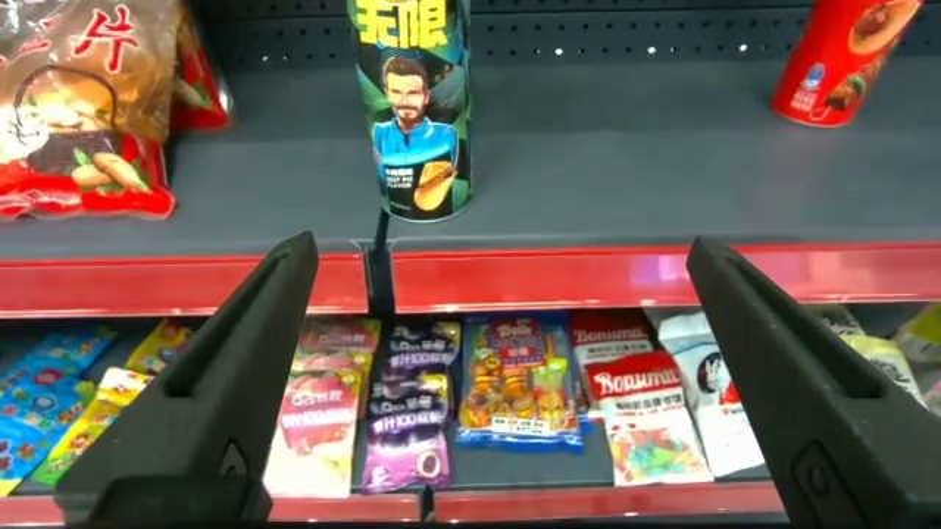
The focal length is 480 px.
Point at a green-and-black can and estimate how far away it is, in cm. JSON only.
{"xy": [409, 31], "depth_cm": 24.0}
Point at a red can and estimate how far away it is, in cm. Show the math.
Pixel: (857, 27)
Opposite edges: (806, 30), (876, 72)
Apparent size = sqrt((876 - 806)^2 + (72 - 30)^2) = 82 px
Physical size: about 6.2 cm
Distance from the camera = focal length * physical size / apparent size = 480 * 6.2 / 82 = 36.3 cm
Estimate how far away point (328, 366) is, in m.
0.684
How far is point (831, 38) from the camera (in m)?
0.375
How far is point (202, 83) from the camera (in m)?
0.420
